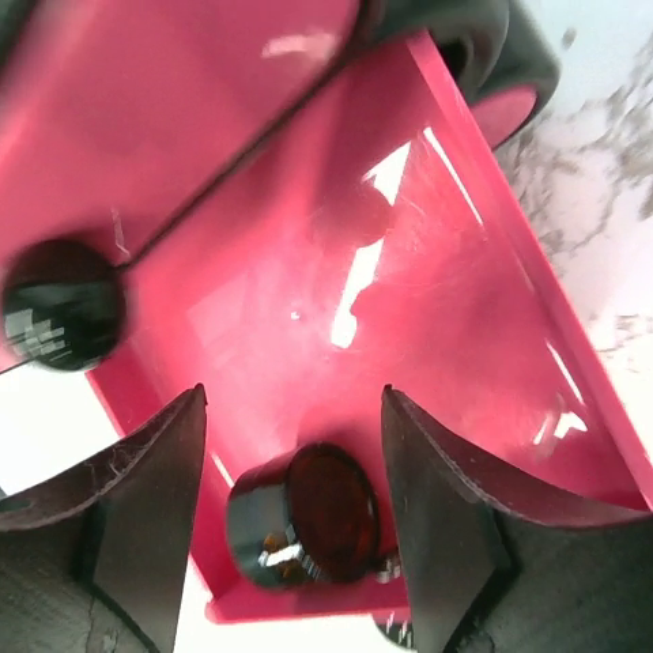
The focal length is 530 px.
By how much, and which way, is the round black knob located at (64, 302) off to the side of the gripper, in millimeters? Left by 48mm
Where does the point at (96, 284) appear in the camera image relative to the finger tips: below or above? Above
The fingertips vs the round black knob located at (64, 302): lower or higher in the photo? Lower
